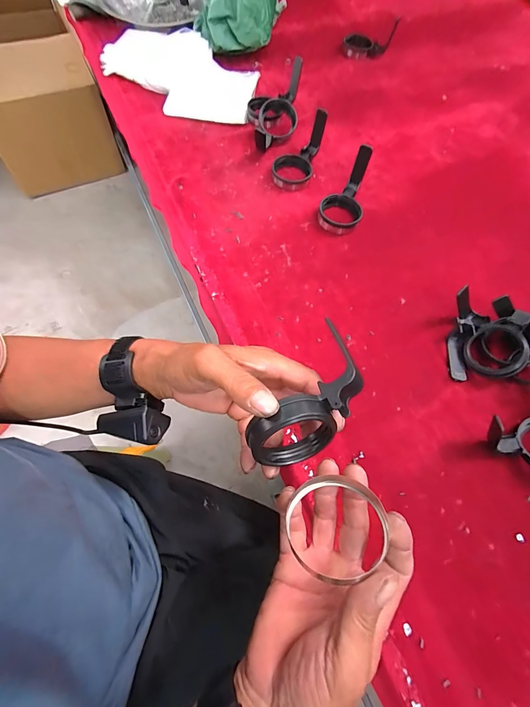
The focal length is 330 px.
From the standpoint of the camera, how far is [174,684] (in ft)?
1.117

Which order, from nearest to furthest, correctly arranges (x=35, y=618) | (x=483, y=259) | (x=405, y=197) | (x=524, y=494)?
(x=35, y=618), (x=524, y=494), (x=483, y=259), (x=405, y=197)

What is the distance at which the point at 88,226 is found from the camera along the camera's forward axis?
54.66 inches

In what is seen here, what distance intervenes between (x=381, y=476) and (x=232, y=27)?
0.935 metres

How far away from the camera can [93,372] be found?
30.4 cm

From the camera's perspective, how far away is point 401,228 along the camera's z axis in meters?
0.548

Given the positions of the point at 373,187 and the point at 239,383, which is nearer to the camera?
the point at 239,383

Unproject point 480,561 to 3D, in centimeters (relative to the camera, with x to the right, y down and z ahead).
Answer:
(23.6, 22.8, 35.7)

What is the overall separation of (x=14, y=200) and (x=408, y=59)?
1564mm

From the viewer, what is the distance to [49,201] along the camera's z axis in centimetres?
152.6

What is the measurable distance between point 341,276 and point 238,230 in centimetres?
18.0

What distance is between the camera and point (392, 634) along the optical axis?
1.080 feet

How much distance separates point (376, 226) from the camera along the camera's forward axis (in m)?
0.550

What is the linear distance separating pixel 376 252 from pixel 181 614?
0.563m

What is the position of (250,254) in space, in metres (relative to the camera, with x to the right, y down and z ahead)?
(-0.023, -0.155, 0.509)

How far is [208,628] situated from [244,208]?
58.8cm

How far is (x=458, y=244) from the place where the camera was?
530 mm

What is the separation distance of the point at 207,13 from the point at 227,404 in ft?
2.774

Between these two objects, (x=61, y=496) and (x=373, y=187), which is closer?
(x=61, y=496)

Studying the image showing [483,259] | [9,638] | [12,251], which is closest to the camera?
[9,638]

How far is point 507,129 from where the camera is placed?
2.243 feet

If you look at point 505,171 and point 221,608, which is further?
point 505,171

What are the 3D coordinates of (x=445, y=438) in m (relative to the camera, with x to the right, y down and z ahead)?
(0.227, 0.106, 0.409)
